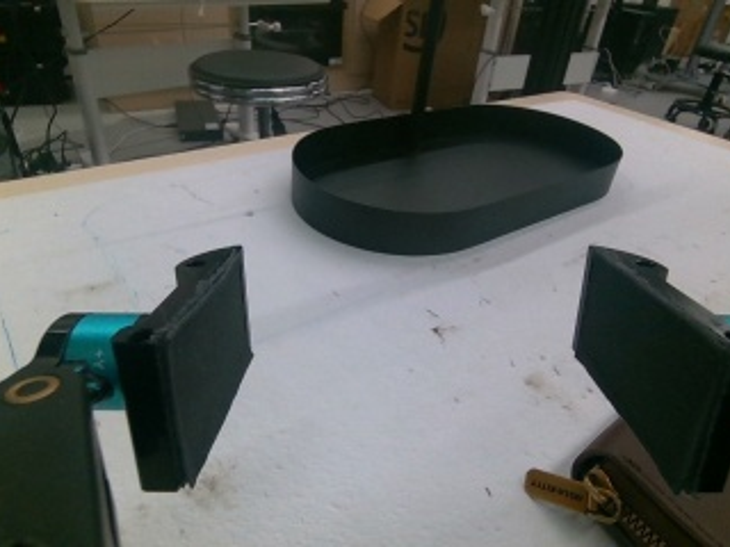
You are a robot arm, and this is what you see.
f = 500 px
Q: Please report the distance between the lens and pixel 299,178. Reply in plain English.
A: Its depth is about 312mm.
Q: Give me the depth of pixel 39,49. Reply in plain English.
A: It's roughly 2094mm from the lens.
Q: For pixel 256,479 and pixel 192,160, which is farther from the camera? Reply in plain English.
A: Pixel 192,160 is further.
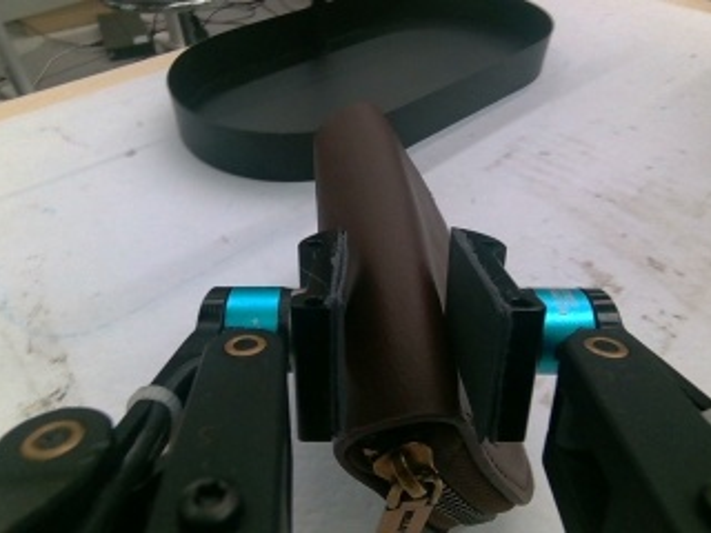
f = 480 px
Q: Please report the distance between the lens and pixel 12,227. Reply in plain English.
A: Its depth is about 232mm.
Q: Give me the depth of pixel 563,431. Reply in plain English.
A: It's roughly 73mm from the lens.
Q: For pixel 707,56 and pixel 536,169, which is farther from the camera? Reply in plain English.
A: Pixel 707,56 is further.
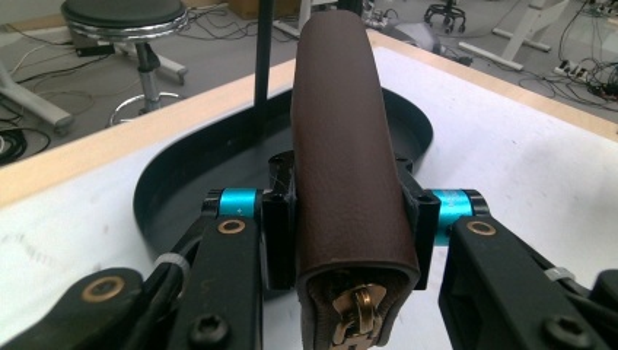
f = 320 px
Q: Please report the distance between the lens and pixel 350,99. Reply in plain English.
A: Its depth is about 111mm.
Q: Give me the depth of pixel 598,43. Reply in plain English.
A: It's roughly 2743mm from the lens.
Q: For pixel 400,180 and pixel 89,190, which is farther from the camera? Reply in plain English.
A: Pixel 89,190 is further.
